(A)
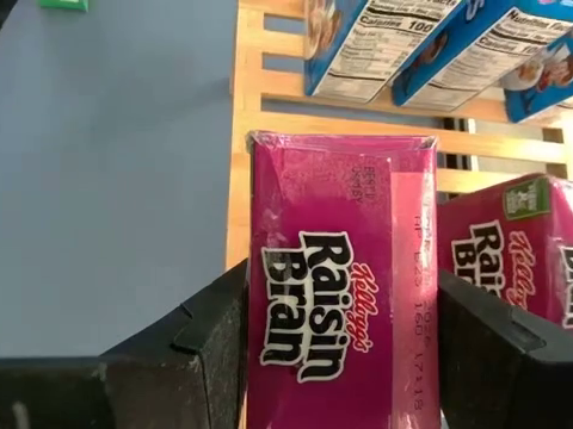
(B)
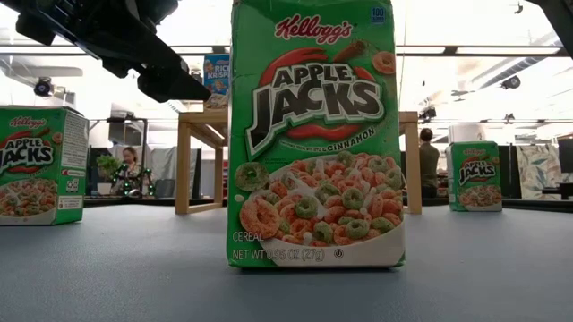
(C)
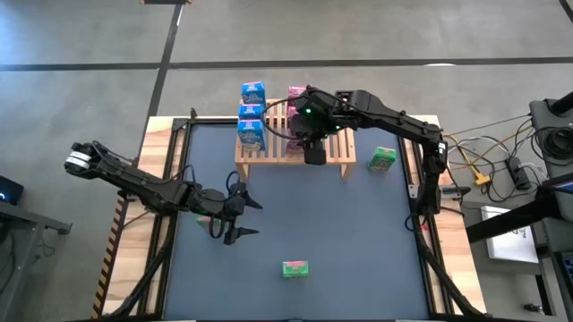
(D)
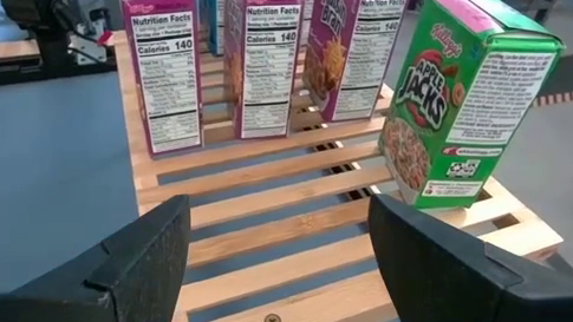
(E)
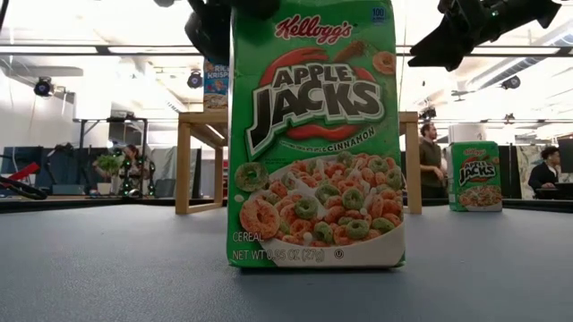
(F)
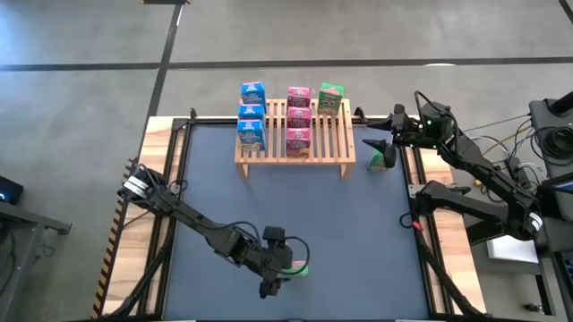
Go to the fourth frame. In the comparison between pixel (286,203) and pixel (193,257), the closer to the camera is pixel (193,257).
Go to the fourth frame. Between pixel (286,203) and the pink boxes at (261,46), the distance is 0.11 metres.
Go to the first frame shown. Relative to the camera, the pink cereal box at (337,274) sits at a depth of 0.08 metres.
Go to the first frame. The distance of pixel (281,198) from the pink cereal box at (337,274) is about 0.02 metres.
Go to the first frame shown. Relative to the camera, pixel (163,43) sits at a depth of 0.40 metres.
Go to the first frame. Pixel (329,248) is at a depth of 0.08 metres.
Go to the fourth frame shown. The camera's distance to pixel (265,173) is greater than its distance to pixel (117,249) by 0.22 metres.
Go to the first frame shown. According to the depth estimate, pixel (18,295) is 0.35 metres from the camera.
